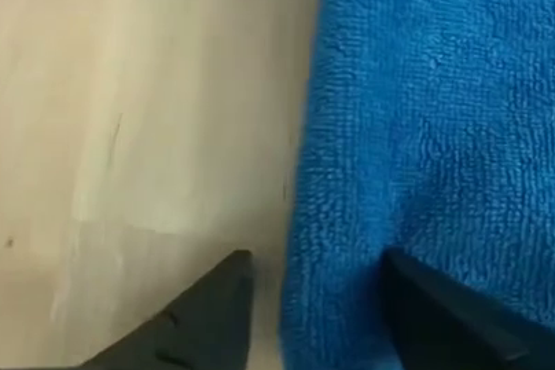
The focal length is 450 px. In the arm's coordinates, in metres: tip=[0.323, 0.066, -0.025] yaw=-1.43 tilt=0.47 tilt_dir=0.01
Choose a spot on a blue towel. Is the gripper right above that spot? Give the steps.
Blue towel: pixel (514, 154)
Where the gripper would land: (328, 270)
Error right in the image ≈ 0.042 m
Error up in the image ≈ 0.027 m
Image right, in the arm's axes = (cos(yaw), sin(yaw)) = (cos(-1.43), sin(-1.43)) = (0.140, -0.990)
Image up, in the arm's axes = (-sin(yaw), cos(yaw)) = (0.990, 0.140)
Move = error right × image right + error up × image up = 0.042 × (0.140, -0.990) + 0.027 × (0.990, 0.140) = (0.033, -0.038) m
Target = tip + move = (0.323, 0.066) + (0.033, -0.038) = (0.356, 0.028) m
Distance to move = √(0.033² + (-0.038)²) = 0.050 m
Lined up (within 0.02 m)? 0.050 ≥ 0.02, so no
